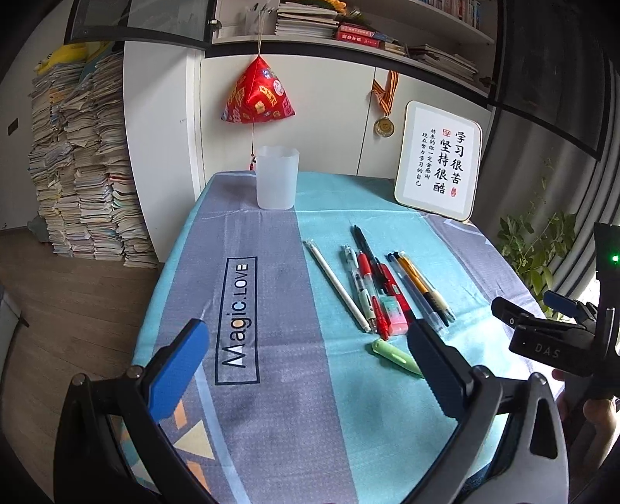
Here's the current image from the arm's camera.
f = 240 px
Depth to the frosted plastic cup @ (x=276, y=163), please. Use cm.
33.9 centimetres

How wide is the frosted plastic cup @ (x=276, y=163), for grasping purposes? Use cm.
6.4 centimetres

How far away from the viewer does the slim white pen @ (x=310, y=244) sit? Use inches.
12.9 inches

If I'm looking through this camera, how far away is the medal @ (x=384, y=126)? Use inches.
25.8 inches

